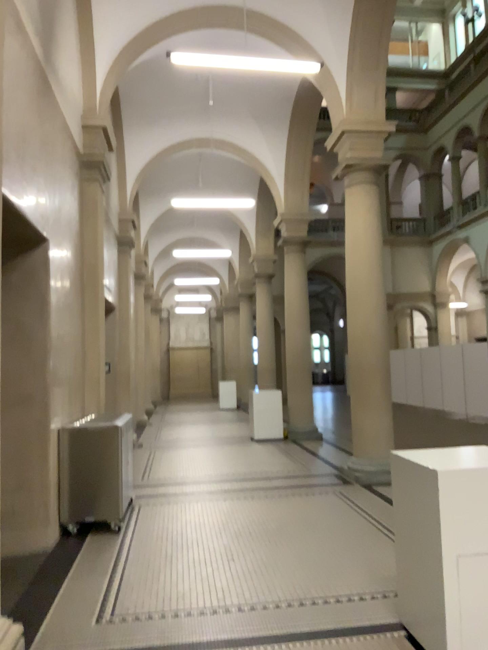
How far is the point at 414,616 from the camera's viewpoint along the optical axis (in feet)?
9.48

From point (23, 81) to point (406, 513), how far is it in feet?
11.1

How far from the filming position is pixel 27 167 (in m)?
3.96

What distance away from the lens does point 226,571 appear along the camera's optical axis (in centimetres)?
404

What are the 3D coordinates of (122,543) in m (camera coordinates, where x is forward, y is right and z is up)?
(4.73, -1.07, -1.92)

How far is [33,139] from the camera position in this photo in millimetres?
3906

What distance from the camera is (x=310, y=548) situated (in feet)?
14.5

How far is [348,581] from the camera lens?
148 inches

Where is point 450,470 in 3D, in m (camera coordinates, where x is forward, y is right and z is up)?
(2.71, 1.02, -0.73)

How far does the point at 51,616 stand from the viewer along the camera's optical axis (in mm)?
3359

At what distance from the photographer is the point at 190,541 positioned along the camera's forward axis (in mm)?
4719

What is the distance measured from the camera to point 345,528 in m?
4.91

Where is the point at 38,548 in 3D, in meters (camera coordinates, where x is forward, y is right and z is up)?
(4.30, -1.63, -1.78)

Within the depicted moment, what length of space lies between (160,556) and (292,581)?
1174mm
